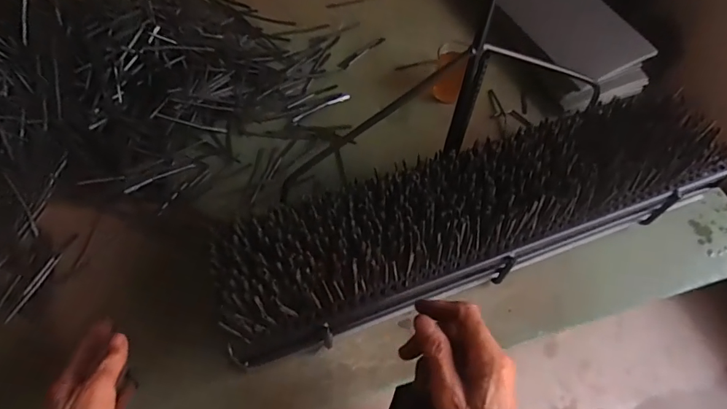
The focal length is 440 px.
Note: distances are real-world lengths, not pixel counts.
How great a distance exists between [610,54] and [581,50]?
0.041m

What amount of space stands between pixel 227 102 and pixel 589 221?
1.683 ft

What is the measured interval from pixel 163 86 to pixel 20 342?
1.212 ft

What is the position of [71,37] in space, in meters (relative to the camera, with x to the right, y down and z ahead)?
(-0.406, -0.232, 0.617)

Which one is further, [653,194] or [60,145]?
[60,145]

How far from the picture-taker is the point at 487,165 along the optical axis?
0.479 m

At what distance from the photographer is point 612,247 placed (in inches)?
22.29

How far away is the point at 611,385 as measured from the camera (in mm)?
1051

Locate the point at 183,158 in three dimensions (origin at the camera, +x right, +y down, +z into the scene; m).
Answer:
(-0.251, -0.065, 0.618)

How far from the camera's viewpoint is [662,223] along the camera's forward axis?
1.877ft

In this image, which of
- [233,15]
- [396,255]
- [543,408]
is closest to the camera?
[396,255]

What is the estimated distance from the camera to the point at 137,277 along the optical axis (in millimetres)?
542

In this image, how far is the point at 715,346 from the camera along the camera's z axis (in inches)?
47.48

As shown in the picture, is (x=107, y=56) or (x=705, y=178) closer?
(x=705, y=178)

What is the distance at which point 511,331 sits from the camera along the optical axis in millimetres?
514

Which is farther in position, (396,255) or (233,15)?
(233,15)

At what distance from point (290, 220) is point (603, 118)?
1.263 feet

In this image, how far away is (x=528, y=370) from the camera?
1042 millimetres

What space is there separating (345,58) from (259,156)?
22.7 cm

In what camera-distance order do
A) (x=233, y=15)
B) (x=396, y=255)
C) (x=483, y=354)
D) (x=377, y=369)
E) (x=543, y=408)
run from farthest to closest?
(x=543, y=408) → (x=233, y=15) → (x=377, y=369) → (x=396, y=255) → (x=483, y=354)

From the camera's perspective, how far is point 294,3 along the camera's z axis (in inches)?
30.99

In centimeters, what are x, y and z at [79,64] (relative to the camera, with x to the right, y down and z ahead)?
(-39.4, -19.4, 61.5)

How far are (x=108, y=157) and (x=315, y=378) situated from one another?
15.70 inches
